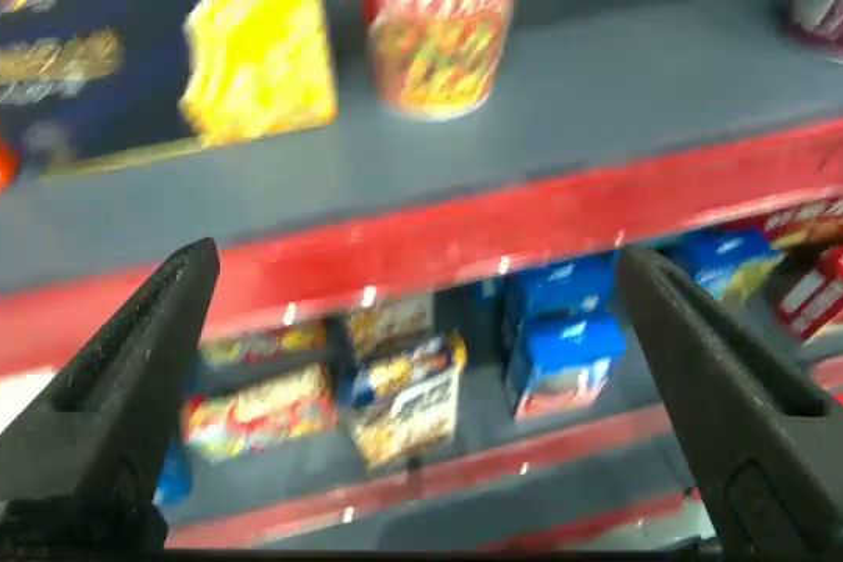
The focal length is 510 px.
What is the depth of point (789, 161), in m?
0.265
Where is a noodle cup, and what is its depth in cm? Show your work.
Pixel: (441, 56)
Edges: (372, 60), (498, 60)
Size in pixels = 498 - 372 = 126 px
Real size ≈ 6.5 cm
Depth = focal length × real size / size in pixels = 510 × 6.5 / 126 = 26.3 cm
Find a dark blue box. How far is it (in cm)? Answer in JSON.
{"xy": [144, 78], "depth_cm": 23.4}
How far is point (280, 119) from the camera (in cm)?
26.9
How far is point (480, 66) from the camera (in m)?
0.256
